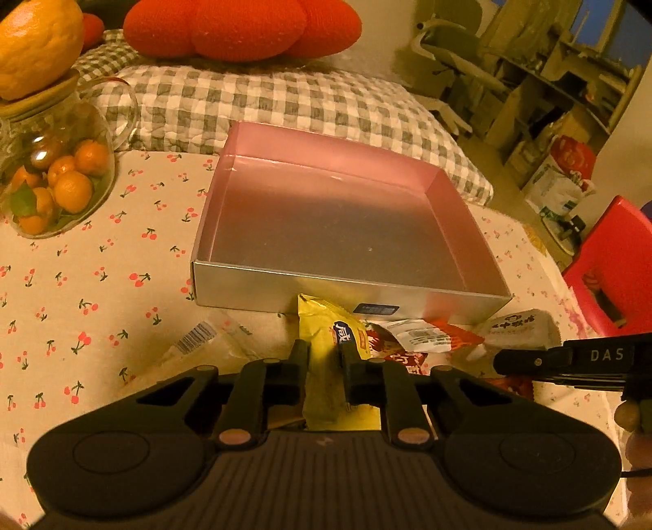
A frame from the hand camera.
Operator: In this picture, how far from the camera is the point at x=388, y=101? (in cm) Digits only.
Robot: 37.2
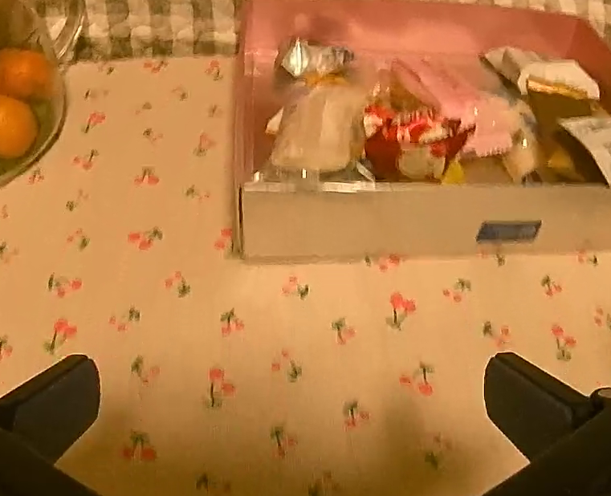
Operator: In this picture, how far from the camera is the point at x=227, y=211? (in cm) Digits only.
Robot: 30.4
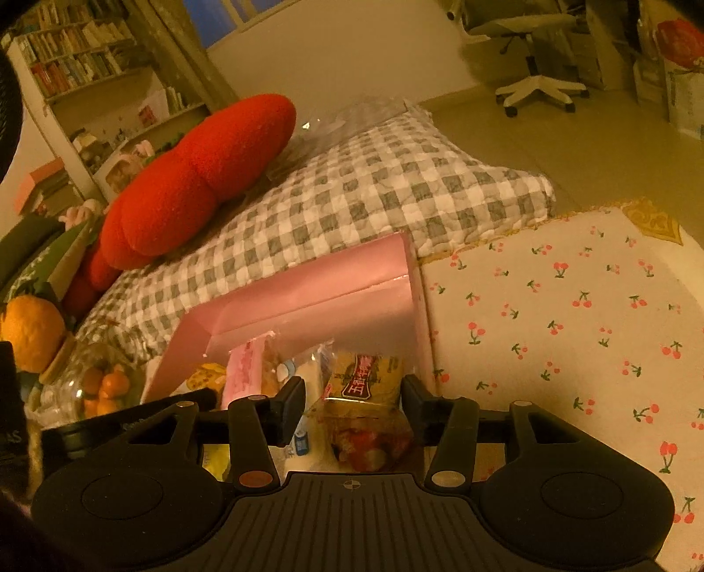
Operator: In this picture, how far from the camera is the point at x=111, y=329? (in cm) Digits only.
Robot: 38.8
